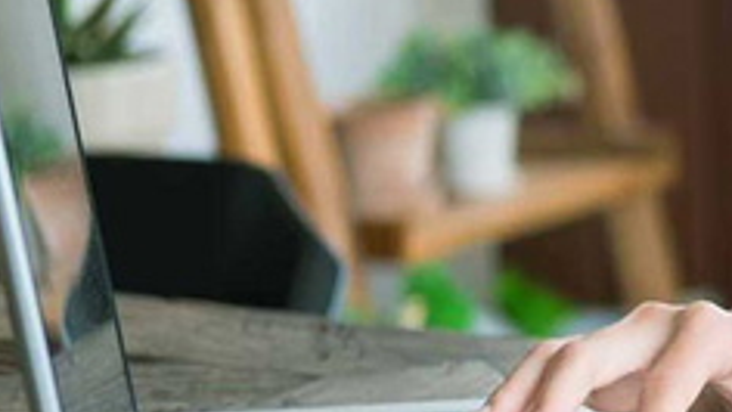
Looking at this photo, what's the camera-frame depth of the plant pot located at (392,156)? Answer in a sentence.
I'd say 3.24 m.
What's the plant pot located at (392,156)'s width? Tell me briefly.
Best guess: 0.10 m.
